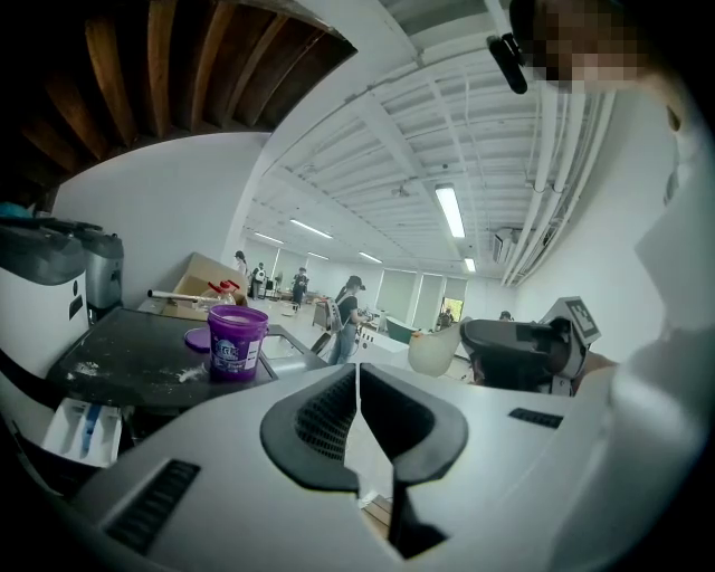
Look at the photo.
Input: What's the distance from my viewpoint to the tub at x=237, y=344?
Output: 0.352 m.
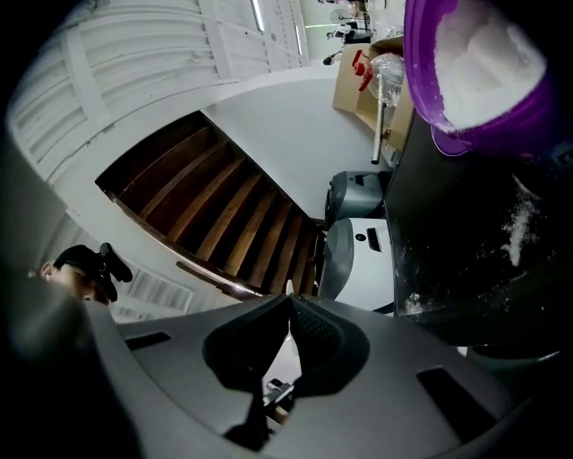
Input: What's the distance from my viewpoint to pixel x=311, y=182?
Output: 1.606 m.
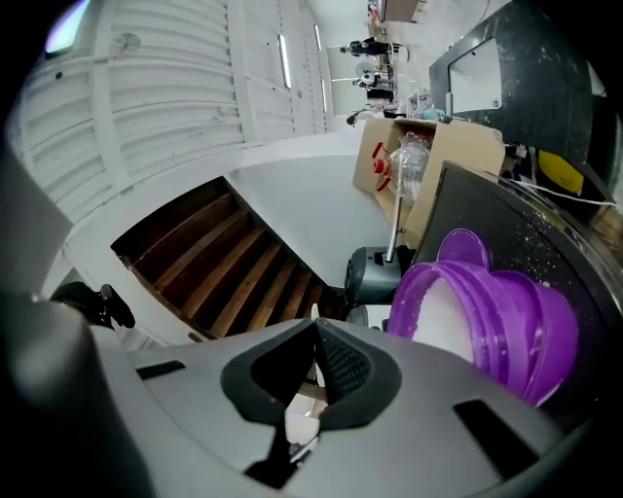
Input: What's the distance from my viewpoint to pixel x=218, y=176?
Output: 1.236 m.
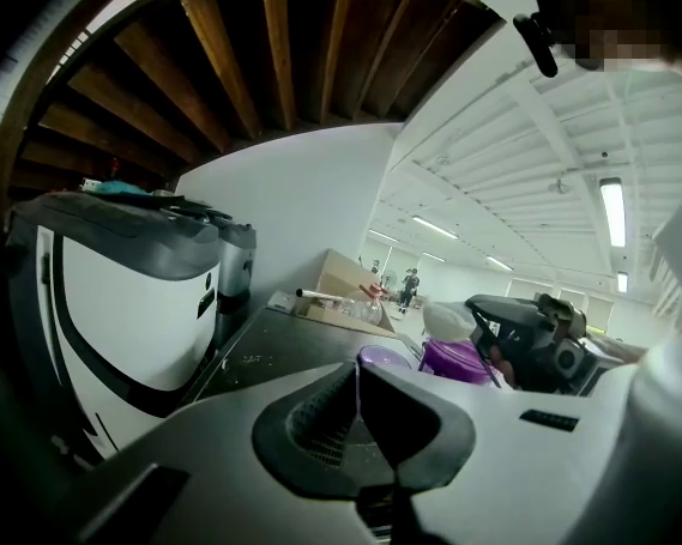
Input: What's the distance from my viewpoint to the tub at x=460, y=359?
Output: 0.266 m.
